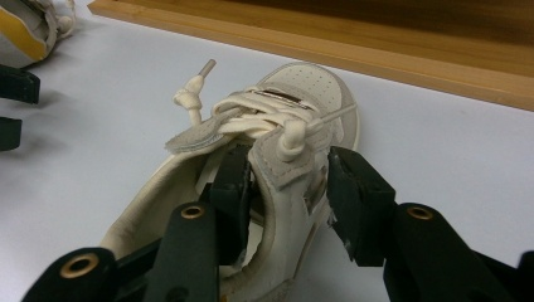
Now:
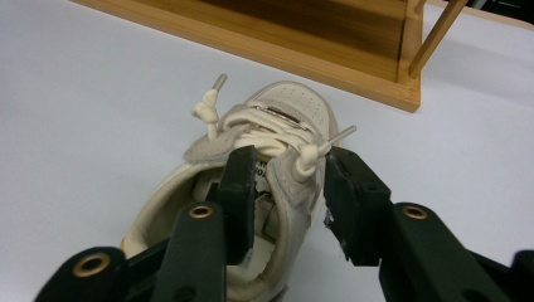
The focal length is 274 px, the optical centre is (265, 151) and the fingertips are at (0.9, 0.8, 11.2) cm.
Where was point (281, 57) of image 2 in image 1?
[391, 65]
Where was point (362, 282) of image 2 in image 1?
out of view
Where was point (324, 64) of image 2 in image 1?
[451, 69]
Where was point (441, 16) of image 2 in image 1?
out of view
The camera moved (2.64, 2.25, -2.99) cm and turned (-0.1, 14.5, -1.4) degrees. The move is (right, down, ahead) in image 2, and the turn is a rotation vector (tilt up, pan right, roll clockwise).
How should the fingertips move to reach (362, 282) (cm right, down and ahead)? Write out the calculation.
Same point in image 1: out of view, so can't triangulate
Depth ≈ 14.3 cm
Right of the camera = (x − centre x) × depth ÷ focal length = (362 − 265) × 14.3 ÷ 274 = 5.1 cm
Down from the camera = (y − centre y) × depth ÷ focal length = (282 − 151) × 14.3 ÷ 274 = 6.8 cm
Offset = (right, down, depth) − fingertips = (5.1, 6.8, 14.3) − (0.9, 0.8, 11.2) = (4.2, 6.0, 3.1) cm
Between the fingers? no
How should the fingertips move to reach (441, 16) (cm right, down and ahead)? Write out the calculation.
Same point in image 1: out of view, so can't triangulate
Depth ≈ 20.7 cm
Right of the camera = (x − centre x) × depth ÷ focal length = (441 − 265) × 20.7 ÷ 274 = 13.3 cm
Down from the camera = (y − centre y) × depth ÷ focal length = (16 − 151) × 20.7 ÷ 274 = -10.2 cm
Offset = (right, down, depth) − fingertips = (13.3, -10.2, 20.7) − (0.9, 0.8, 11.2) = (12.4, -11.0, 9.5) cm
Between the fingers? no
